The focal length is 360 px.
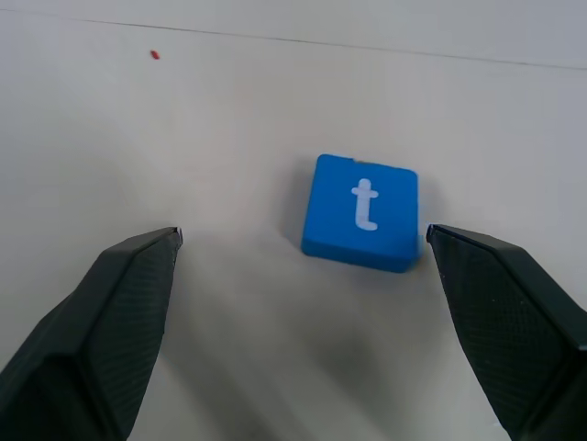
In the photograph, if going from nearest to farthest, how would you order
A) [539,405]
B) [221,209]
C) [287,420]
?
[539,405] → [287,420] → [221,209]

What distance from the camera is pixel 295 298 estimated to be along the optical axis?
9.9cm

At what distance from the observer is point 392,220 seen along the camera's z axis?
0.333ft

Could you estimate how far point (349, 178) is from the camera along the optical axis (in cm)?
10.8

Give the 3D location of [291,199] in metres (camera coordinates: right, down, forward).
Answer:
(0.001, -0.007, 0.116)

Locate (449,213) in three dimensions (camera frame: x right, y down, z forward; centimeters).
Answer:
(5.2, -0.2, 11.6)

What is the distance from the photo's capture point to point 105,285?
6.4 cm

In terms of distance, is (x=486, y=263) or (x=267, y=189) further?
(x=267, y=189)

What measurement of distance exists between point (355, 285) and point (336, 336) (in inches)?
0.64

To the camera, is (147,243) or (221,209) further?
(221,209)

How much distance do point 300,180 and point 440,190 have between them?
0.047 meters

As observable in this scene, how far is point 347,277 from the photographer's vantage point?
0.340ft

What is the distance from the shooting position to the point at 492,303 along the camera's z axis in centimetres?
7.1

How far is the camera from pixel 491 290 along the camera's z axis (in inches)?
2.83

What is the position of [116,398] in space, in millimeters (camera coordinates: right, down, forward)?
(-30, 31, 62)

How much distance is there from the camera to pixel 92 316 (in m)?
0.059

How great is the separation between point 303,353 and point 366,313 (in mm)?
20

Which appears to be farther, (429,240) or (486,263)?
(429,240)

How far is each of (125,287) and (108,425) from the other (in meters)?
0.024

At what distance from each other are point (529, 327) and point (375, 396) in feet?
0.130

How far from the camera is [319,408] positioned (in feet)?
0.277

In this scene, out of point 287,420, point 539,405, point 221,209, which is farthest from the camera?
point 221,209

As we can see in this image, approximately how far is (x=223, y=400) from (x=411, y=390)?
0.045 m
